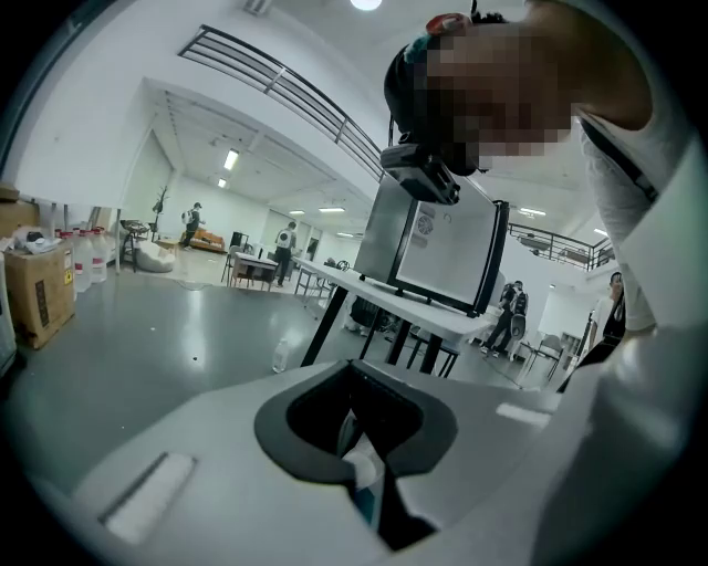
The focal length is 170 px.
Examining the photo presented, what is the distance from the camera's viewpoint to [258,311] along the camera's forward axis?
1944 millimetres

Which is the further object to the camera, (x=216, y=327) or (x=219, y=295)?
(x=219, y=295)

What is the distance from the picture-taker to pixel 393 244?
0.50 metres

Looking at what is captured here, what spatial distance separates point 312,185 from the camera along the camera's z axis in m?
4.23

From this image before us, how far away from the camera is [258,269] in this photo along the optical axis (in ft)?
9.14

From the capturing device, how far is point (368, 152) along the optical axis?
150.42 inches

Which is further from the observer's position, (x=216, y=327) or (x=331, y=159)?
(x=331, y=159)

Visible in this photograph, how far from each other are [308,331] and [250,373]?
990 mm

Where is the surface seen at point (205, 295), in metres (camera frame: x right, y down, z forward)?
(-1.886, 0.201, 1.741)

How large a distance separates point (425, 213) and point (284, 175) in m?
4.57

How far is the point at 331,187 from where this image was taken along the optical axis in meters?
4.08

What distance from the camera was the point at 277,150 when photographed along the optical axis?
2.76m

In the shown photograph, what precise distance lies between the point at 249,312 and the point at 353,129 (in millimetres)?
4502

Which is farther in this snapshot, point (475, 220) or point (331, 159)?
point (331, 159)

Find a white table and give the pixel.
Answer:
(416, 310)

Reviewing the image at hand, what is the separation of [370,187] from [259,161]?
2875 mm

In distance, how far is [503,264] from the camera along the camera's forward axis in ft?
12.24

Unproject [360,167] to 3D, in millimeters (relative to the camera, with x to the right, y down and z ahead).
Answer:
(195, -2662, 3496)
